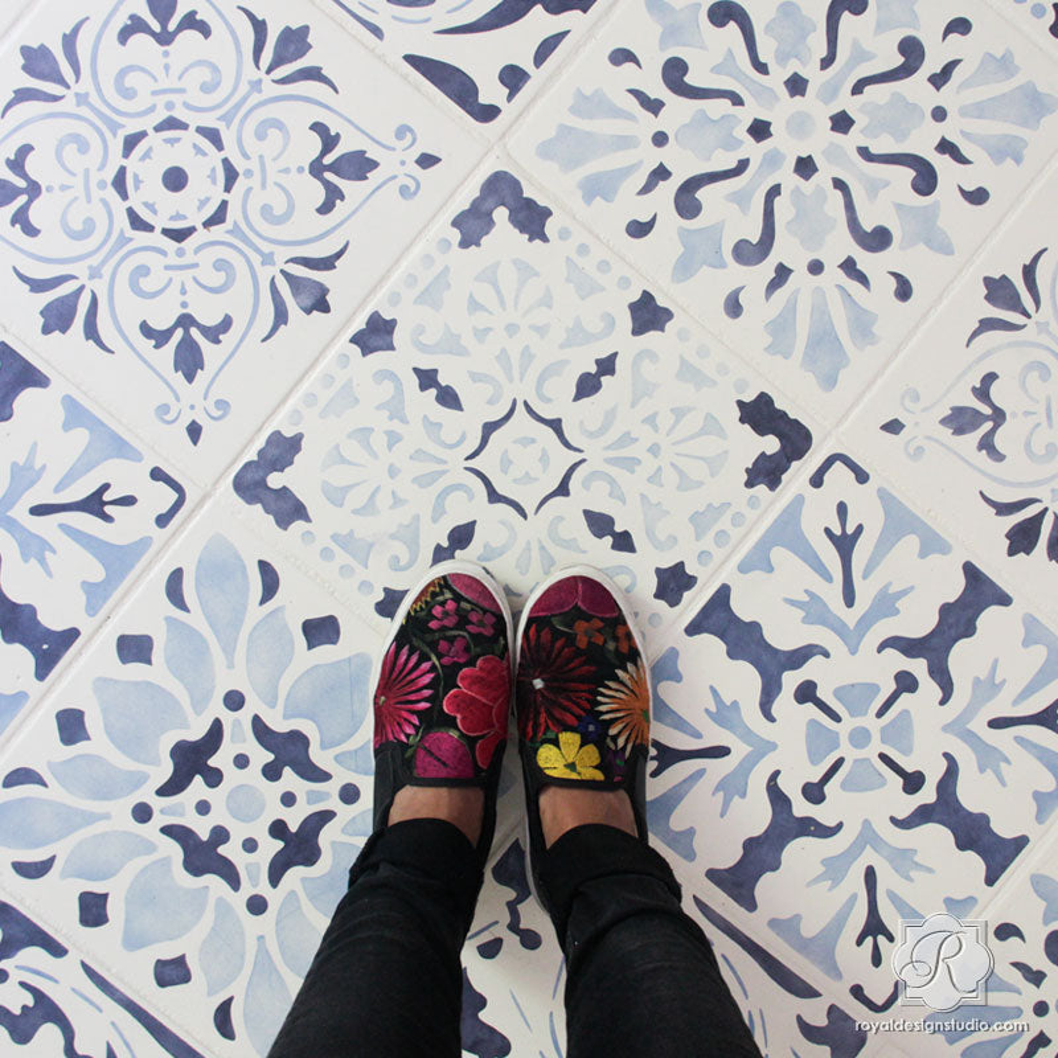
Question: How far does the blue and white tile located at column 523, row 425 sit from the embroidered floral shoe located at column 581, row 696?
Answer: My estimate is 19.0 cm.

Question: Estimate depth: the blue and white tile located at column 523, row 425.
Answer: Roughly 92.8 cm from the viewpoint.

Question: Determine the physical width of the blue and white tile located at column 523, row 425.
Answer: I'd estimate 29.6 cm.

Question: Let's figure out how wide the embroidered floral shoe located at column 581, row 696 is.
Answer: I'd estimate 9.2 cm.

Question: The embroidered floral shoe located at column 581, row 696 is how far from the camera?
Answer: Close to 91.9 cm.

